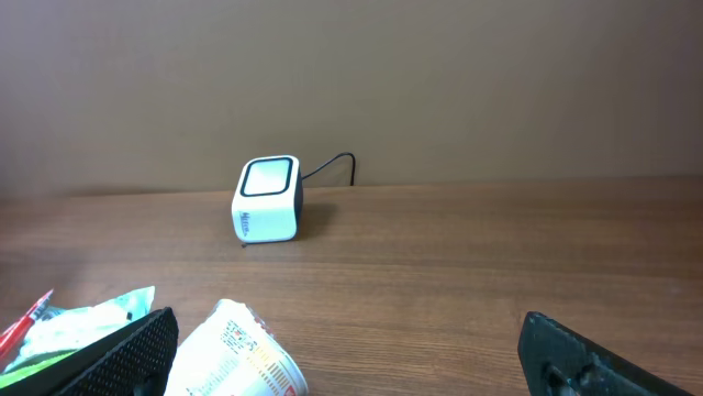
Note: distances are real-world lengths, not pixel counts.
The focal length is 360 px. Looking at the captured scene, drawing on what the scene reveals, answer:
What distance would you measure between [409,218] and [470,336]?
0.225m

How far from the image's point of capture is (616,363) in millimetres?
66

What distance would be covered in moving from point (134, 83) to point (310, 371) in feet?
1.952

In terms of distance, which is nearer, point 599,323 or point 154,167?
point 599,323

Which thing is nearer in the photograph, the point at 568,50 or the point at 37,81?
the point at 568,50

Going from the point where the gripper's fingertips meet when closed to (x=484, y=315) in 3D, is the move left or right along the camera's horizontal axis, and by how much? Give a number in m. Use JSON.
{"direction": "right", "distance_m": 0.130}

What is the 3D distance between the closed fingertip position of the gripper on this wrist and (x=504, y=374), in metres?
0.245

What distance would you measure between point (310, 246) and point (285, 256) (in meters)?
0.036

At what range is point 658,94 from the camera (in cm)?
49.5

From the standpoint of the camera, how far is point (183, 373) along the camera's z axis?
221 mm

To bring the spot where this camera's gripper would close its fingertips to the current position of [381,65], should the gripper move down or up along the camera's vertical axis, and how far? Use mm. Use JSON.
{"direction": "up", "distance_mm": 235}

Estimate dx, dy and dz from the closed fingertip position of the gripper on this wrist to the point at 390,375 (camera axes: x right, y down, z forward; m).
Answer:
(0.035, 0.111, 0.196)

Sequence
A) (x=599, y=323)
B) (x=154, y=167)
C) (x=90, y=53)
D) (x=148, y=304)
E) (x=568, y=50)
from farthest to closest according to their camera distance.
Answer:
1. (x=154, y=167)
2. (x=90, y=53)
3. (x=568, y=50)
4. (x=148, y=304)
5. (x=599, y=323)

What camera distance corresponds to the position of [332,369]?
0.302 meters

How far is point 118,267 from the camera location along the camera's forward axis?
0.489m

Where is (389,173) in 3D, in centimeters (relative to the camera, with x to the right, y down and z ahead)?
(7.2, -4.1, 62.3)

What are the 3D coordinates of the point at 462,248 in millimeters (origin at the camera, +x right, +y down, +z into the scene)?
(141, 63, 436)

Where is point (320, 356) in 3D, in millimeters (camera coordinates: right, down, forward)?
(-25, 142, 316)

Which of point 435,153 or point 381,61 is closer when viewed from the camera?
point 381,61

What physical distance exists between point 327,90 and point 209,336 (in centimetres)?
43.2

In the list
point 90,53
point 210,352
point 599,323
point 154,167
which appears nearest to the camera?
point 210,352

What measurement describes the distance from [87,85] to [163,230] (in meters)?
0.323

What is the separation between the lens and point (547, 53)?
0.495 metres

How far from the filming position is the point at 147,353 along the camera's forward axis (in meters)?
0.082

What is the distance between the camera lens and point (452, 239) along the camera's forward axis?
457mm

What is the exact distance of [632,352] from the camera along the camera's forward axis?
28.3cm

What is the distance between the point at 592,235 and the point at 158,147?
725 mm
